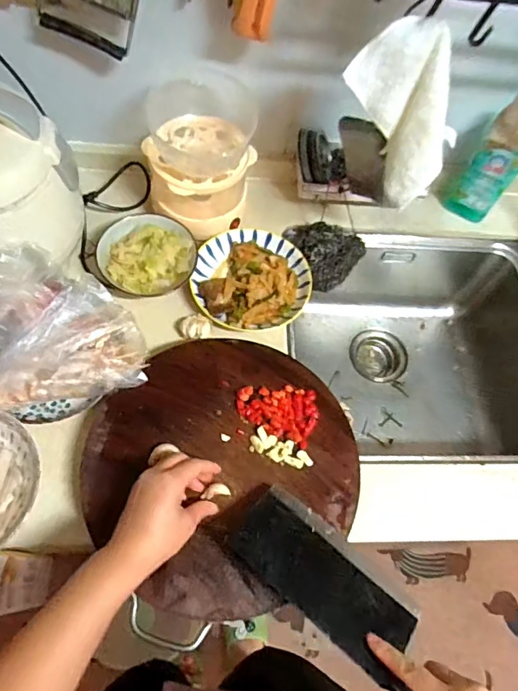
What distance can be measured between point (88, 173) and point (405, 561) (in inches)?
47.75

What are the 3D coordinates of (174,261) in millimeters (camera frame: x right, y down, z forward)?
(-120, -119, 680)

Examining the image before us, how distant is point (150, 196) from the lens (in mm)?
734

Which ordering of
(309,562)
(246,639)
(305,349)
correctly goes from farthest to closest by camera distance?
(246,639)
(305,349)
(309,562)

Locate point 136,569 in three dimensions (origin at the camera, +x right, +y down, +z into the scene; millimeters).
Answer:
(-112, 205, 437)

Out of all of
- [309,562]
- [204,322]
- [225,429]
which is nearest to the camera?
[309,562]

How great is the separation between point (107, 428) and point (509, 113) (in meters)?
0.603

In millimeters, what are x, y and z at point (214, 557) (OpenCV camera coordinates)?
(-48, 227, 513)

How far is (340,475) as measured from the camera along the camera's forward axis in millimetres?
565

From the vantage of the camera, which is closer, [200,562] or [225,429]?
[200,562]

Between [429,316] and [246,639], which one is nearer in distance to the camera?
[429,316]

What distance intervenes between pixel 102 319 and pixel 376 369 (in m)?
0.563

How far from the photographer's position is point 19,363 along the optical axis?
0.560 metres

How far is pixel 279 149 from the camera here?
0.776m

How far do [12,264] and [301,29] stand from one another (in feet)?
1.501

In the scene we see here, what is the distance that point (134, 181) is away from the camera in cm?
75.7

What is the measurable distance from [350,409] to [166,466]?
1.479 ft

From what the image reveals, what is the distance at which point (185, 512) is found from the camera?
1.598 feet

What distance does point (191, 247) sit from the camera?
686 mm

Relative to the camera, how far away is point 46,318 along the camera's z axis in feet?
1.926

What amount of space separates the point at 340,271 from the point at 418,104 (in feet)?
0.982

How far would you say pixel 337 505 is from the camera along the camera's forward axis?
552 mm

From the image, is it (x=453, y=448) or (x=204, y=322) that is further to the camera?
(x=453, y=448)
